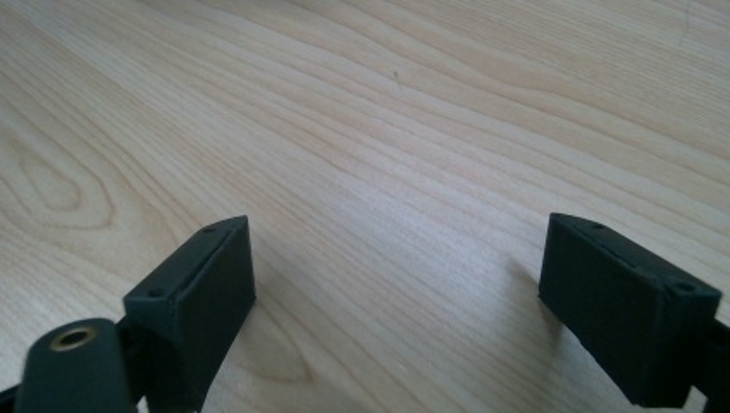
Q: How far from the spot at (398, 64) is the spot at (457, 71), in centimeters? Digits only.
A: 2
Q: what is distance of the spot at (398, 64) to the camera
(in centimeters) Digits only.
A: 15
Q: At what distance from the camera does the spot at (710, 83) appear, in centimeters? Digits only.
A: 14
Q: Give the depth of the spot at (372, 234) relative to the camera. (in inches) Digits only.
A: 4
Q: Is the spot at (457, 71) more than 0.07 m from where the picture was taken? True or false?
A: True.
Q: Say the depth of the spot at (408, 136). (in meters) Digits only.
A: 0.13
